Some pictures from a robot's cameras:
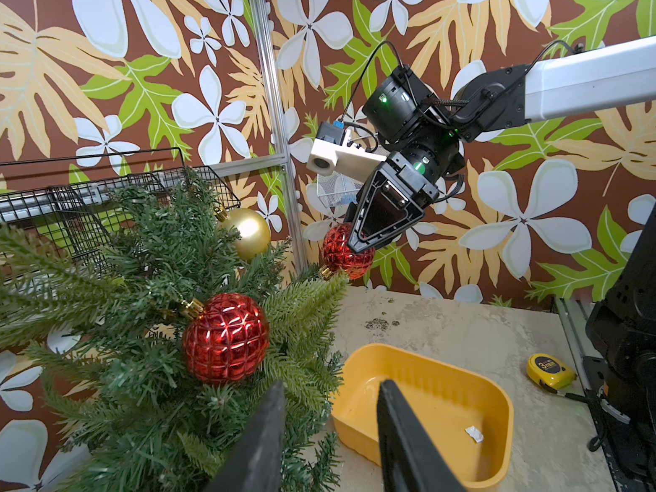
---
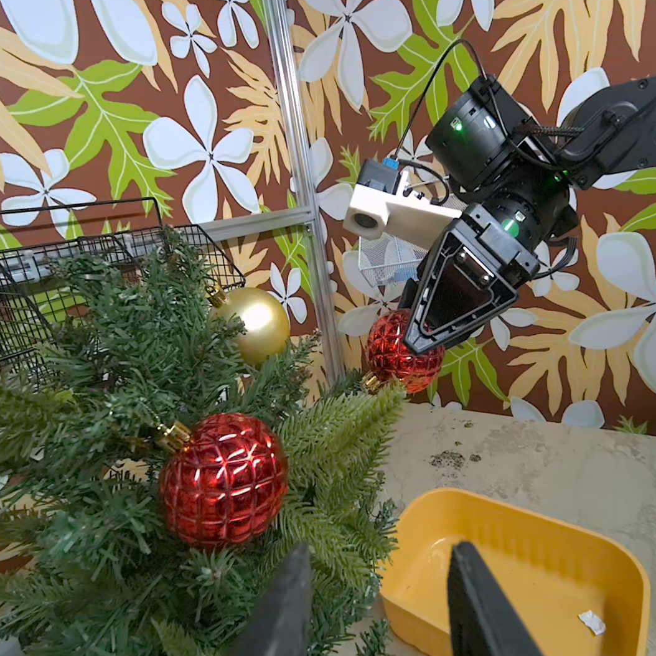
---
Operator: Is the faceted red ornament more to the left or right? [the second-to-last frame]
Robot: left
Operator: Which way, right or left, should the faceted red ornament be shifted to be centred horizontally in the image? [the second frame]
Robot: right
